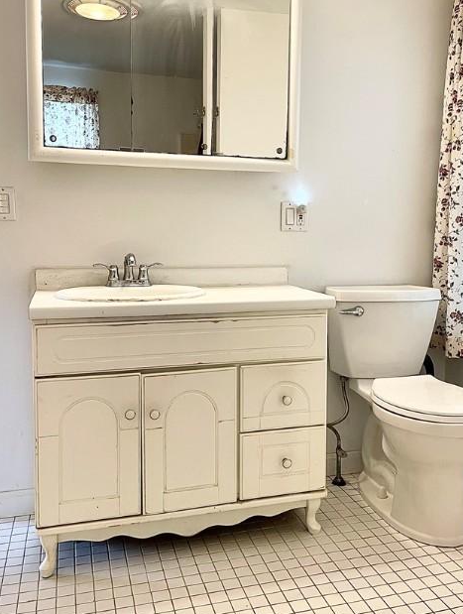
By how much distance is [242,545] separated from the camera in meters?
1.89

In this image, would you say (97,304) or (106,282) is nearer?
(97,304)

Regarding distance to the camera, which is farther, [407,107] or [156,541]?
[407,107]

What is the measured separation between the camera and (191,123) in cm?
200

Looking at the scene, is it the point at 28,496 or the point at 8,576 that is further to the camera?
the point at 28,496

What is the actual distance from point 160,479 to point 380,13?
1906 millimetres

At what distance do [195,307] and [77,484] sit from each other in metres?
0.60

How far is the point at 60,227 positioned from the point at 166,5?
0.83 meters

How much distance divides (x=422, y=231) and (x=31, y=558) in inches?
73.4

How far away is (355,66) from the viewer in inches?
88.0

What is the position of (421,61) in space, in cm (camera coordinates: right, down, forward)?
(77, -100, 231)

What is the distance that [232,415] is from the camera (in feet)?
5.88

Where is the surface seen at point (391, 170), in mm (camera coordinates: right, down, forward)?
(650, -557, 2333)

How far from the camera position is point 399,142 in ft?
7.64

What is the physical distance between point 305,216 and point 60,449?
1222mm

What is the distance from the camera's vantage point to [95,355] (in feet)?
5.44

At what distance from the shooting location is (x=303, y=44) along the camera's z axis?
2.16 metres

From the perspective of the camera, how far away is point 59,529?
1.68 metres

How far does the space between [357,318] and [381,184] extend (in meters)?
0.59

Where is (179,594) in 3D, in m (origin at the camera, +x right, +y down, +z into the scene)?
(-0.14, 0.78, 1.62)

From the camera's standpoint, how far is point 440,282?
7.64 ft
